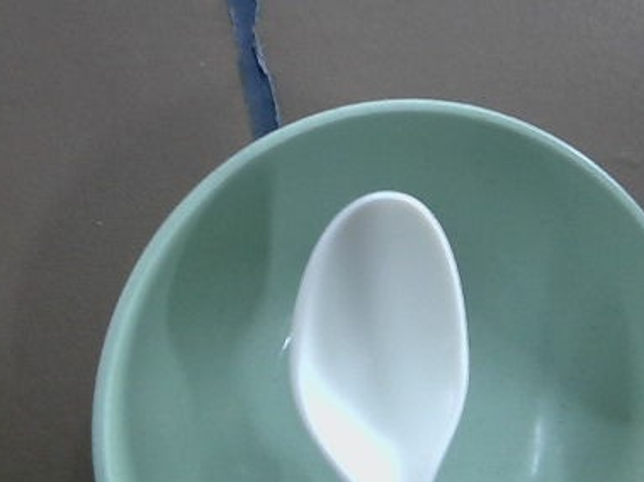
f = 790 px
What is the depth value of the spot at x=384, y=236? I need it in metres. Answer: Approx. 0.17 m.
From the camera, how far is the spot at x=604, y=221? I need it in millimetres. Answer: Approx. 195 mm.
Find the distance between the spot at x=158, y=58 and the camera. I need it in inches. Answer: Approx. 9 in.
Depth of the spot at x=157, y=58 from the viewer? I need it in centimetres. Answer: Approx. 22 cm.
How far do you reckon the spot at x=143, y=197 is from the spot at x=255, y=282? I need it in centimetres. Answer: Approx. 4 cm.
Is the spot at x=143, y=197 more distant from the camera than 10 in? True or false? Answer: False.
